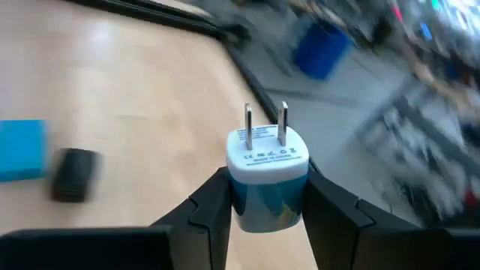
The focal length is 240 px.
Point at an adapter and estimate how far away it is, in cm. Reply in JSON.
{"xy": [267, 151], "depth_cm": 8.9}
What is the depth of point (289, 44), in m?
3.145
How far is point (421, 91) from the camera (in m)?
2.667
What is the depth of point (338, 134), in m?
2.555
